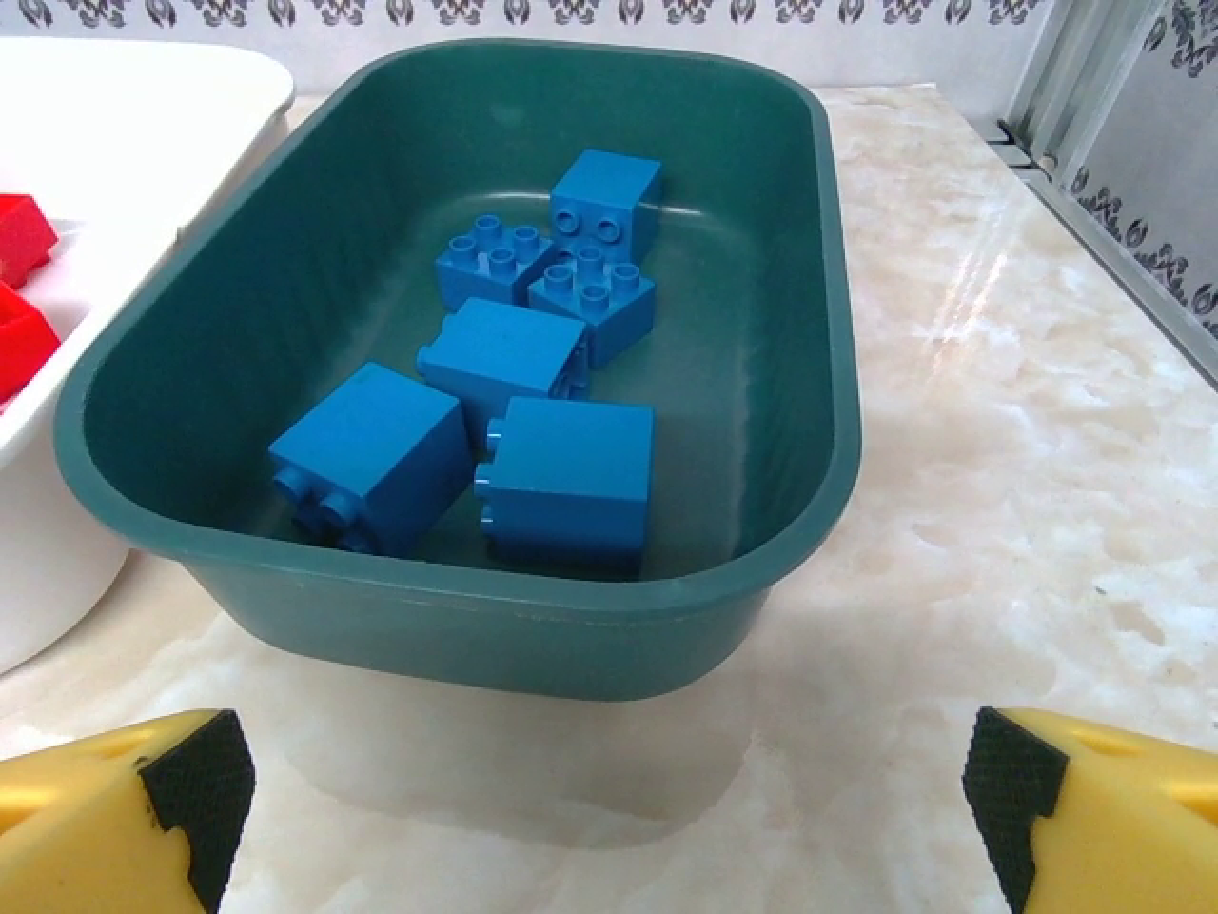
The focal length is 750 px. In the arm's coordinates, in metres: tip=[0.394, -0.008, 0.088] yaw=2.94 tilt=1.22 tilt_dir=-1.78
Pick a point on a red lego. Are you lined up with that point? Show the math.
Red lego: at (27, 237)
Spot straight below the gripper: (611, 911)
Gap right in the picture ≈ -0.217 m
Gap up in the picture ≈ 0.217 m
Picture right, in the arm's axes = (cos(yaw), sin(yaw)) = (cos(2.94), sin(2.94)) = (-0.980, 0.200)
Picture up, in the arm's axes = (-sin(yaw), cos(yaw)) = (-0.200, -0.980)
Move = gap right × picture right + gap up × picture up = -0.217 × (-0.980, 0.200) + 0.217 × (-0.200, -0.980) = (0.169, -0.256) m
Target = tip + move = (0.394, -0.008) + (0.169, -0.256) = (0.563, -0.264) m
Length of the move = √(0.169² + (-0.256)²) = 0.307 m
Lined up (within 0.02 m)? 0.307 ≥ 0.02, so no
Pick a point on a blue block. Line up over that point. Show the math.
Blue block: at (373, 461)
Spot straight below the gripper: (611, 911)
Gap right in the picture ≈ -0.057 m
Gap up in the picture ≈ 0.089 m
Picture right, in the arm's axes = (cos(yaw), sin(yaw)) = (cos(2.94), sin(2.94)) = (-0.980, 0.200)
Picture up, in the arm's axes = (-sin(yaw), cos(yaw)) = (-0.200, -0.980)
Move = gap right × picture right + gap up × picture up = -0.057 × (-0.980, 0.200) + 0.089 × (-0.200, -0.980) = (0.038, -0.099) m
Target = tip + move = (0.394, -0.008) + (0.038, -0.099) = (0.432, -0.107) m
Length of the move = √(0.038² + (-0.099)²) = 0.106 m
Lined up before moving (within 0.02 m)? 0.106 ≥ 0.02, so no
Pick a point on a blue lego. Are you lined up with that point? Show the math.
Blue lego: at (564, 484)
Spot straight below the gripper: (611, 911)
Gap right in the picture ≈ -0.011 m
Gap up in the picture ≈ 0.083 m
Picture right, in the arm's axes = (cos(yaw), sin(yaw)) = (cos(2.94), sin(2.94)) = (-0.980, 0.200)
Picture up, in the arm's axes = (-sin(yaw), cos(yaw)) = (-0.200, -0.980)
Move = gap right × picture right + gap up × picture up = -0.011 × (-0.980, 0.200) + 0.083 × (-0.200, -0.980) = (-0.006, -0.084) m
Target = tip + move = (0.394, -0.008) + (-0.006, -0.084) = (0.388, -0.092) m
Length of the move = √((-0.006)² + (-0.084)²) = 0.084 m
Lined up (within 0.02 m)? 0.084 ≥ 0.02, so no
